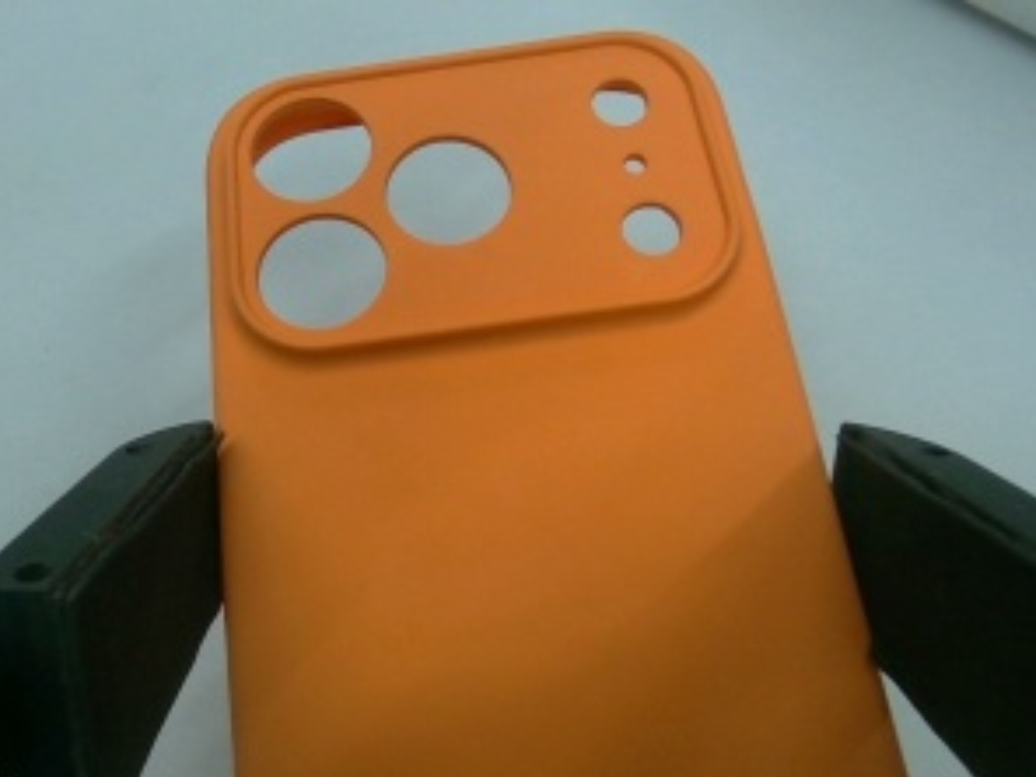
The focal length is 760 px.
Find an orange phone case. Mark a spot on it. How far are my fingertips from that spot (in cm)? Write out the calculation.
Where the fingertips would meet: at (506, 470), depth ≈ 11.4 cm
Orange phone case: at (547, 617), depth ≈ 8.1 cm
Forward = object depth − fingertip depth = 8.1 − 11.4 = -3.3 cm
Right of the fingertips ≈ 0.2 cm
Down from the fingertips ≈ 1.4 cm
Distance = √(forward² + right² + down²) = √((-3.3)² + 0.2² + 1.4²) = 3.6 cm
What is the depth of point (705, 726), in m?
0.078
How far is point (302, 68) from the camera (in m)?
0.202
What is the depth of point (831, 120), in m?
0.193
